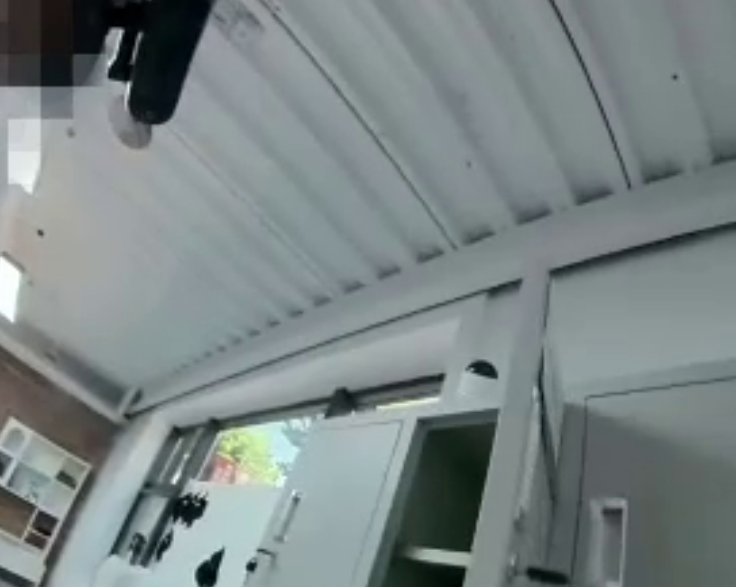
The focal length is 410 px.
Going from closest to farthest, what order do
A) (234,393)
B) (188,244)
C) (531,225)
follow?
(531,225)
(188,244)
(234,393)

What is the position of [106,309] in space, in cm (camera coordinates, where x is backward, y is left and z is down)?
(-320.7, 217.5, 4.1)

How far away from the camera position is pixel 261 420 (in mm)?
2849

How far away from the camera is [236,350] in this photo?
2.837 metres

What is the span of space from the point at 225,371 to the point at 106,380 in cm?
274.4

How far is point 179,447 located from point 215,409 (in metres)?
0.921

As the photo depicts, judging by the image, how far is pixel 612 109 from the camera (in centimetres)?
115.9

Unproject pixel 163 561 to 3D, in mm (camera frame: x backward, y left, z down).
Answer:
(-2424, 1572, 1859)

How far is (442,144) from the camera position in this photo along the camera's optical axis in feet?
4.819

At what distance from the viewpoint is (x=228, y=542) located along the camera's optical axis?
2064mm

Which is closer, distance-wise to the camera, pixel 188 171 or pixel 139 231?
pixel 188 171

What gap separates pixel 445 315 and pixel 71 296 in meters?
3.256

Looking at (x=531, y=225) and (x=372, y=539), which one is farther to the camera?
(x=531, y=225)

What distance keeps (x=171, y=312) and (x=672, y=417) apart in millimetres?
3088

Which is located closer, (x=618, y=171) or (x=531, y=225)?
(x=618, y=171)

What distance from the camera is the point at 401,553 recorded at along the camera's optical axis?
530 mm

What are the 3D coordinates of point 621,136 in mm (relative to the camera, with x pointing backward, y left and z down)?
(-1200, -787, -546)

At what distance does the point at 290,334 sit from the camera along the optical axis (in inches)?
91.95

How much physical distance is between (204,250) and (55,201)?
1.139 m

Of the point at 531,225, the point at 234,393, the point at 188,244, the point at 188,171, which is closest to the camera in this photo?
the point at 531,225

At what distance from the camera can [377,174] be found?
5.383 feet

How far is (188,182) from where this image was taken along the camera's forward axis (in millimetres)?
1982

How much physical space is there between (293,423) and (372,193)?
4.981ft
